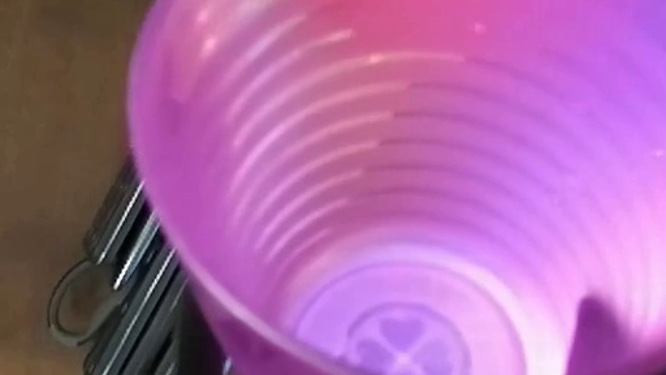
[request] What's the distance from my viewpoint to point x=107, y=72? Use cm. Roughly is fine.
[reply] 70 centimetres
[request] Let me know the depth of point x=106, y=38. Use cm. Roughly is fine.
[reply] 70 centimetres
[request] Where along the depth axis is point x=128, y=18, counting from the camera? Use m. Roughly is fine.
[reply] 0.71 metres
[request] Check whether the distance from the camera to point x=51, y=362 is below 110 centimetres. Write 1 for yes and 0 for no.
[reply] 1
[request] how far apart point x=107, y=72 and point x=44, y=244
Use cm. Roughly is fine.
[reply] 14 centimetres
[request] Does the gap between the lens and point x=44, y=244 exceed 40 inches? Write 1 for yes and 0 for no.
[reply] 0
